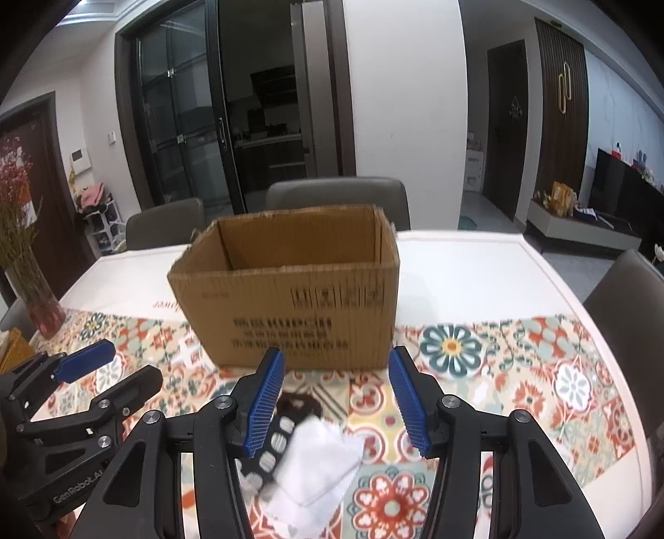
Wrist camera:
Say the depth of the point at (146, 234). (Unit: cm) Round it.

66 centimetres.

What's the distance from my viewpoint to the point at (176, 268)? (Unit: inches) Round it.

9 inches.

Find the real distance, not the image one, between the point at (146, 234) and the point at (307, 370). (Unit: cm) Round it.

74 centimetres.

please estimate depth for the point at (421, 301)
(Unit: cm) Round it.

39 centimetres.

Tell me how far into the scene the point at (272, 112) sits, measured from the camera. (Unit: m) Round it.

2.89 metres.

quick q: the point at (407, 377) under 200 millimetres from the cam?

Yes.

